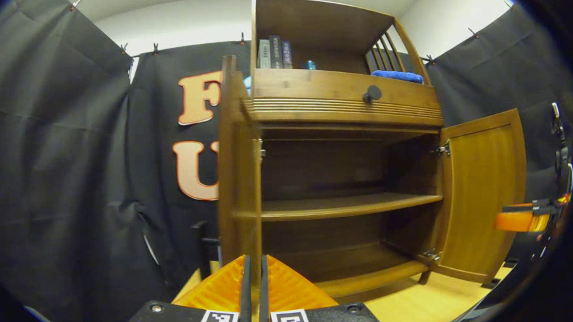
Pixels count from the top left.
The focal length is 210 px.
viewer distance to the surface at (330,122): 47.1 cm
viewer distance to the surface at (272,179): 78.5 cm
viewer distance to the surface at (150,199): 86.3 cm
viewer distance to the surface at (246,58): 96.8 cm
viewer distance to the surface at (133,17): 139.5 cm
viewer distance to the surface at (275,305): 7.1 cm
